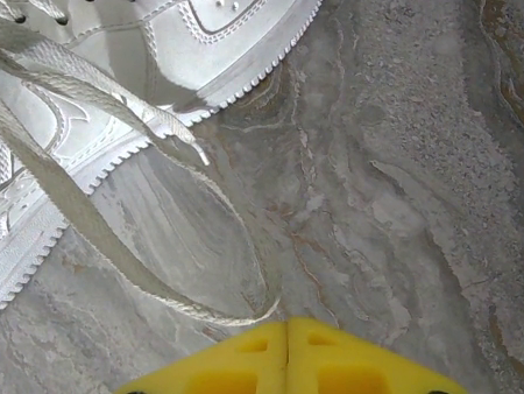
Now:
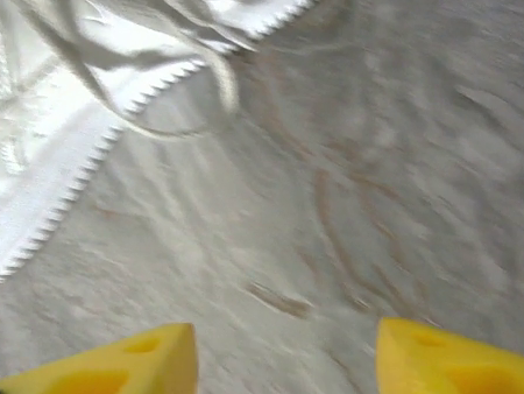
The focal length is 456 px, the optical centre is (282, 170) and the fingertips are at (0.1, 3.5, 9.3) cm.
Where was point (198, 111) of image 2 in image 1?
[160, 178]
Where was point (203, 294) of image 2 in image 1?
[163, 336]
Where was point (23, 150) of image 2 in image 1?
[13, 220]
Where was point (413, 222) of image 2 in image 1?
[337, 271]
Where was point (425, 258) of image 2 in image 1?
[346, 301]
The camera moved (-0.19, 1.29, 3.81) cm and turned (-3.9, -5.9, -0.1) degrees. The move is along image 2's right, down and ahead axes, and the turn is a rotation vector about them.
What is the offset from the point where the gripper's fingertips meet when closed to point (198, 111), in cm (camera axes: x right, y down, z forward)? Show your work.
In image 1: (160, 178)
Lens distortion: small
Corrected for the turn = (160, 178) rotated by (3.9, 5.9, 0.1) degrees = (209, 147)
Parallax in y = 147 − 111 = 36 px
Pixels from centre = 147 − 170 = -23 px
Depth = (focal length × move down − pixels from centre × move ahead) ÷ parallax = (456 × 1.29 − (-23) × 3.81) ÷ 36 = (588.24 − (-87.63)) ÷ 36 = 675.87 ÷ 36 = 18.8 cm
Right of the camera = (x − centre x) × depth ÷ focal length = (198 − 282) × 18.8 ÷ 456 = -3.5 cm
Down from the camera = (y − centre y) × depth ÷ focal length = (111 − 170) × 18.8 ÷ 456 = -2.4 cm
Offset = (right, down, depth) − fingertips = (-3.5, -2.4, 18.8) − (0.1, 3.5, 9.3) = (-3.6, -5.9, 9.5) cm
Would closing now pinch that exact spot? no
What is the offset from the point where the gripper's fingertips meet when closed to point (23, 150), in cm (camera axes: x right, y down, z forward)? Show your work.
In image 1: (13, 220)
Lens distortion: small
Corrected for the turn = (13, 220) rotated by (3.9, 5.9, 0.1) degrees = (74, 187)
Parallax in x = 74 − 23 = 51 px
Pixels from centre = 74 − 282 = -208 px
Depth = (focal length × move right − pixels from centre × move ahead) ÷ parallax = (456 × (-0.19) − (-208) × 3.81) ÷ 51 = (-86.64 − (-792.48)) ÷ 51 = 705.84 ÷ 51 = 13.8 cm
Right of the camera = (x − centre x) × depth ÷ focal length = (23 − 282) × 13.8 ÷ 456 = -7.8 cm
Down from the camera = (y − centre y) × depth ÷ focal length = (150 − 170) × 13.8 ÷ 456 = -0.6 cm
Offset = (right, down, depth) − fingertips = (-7.8, -0.6, 13.8) − (0.1, 3.5, 9.3) = (-7.9, -4.1, 4.5) cm
Would closing now pinch that exact spot? no
